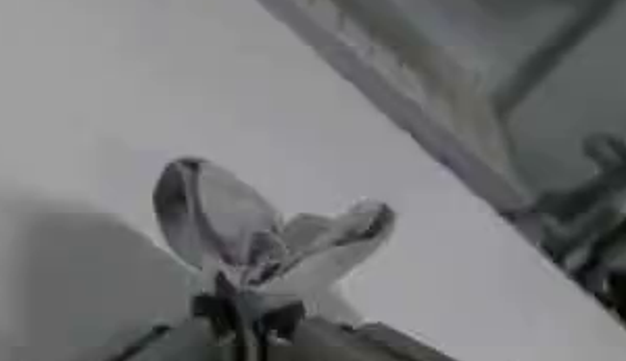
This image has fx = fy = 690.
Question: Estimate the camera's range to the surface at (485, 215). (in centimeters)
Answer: The depth is 63.6 cm.

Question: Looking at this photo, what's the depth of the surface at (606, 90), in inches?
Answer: That's 53.0 in.

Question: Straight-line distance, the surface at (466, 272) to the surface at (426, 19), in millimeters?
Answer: Best guess: 866 mm.

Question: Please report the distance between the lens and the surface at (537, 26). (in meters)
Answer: It's about 1.298 m away.

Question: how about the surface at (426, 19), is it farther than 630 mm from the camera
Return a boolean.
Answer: true

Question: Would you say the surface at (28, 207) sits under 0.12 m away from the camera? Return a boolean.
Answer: false

